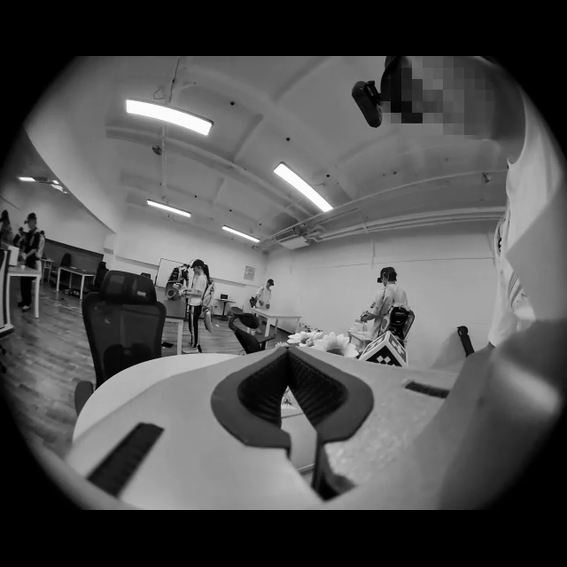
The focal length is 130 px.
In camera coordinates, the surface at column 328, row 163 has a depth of 2.0 m.
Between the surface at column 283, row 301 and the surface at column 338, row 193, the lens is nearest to the surface at column 338, row 193.
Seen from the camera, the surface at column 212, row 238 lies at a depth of 4.8 m.
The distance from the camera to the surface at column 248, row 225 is 4.5 m.
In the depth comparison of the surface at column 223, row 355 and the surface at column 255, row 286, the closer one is the surface at column 223, row 355.
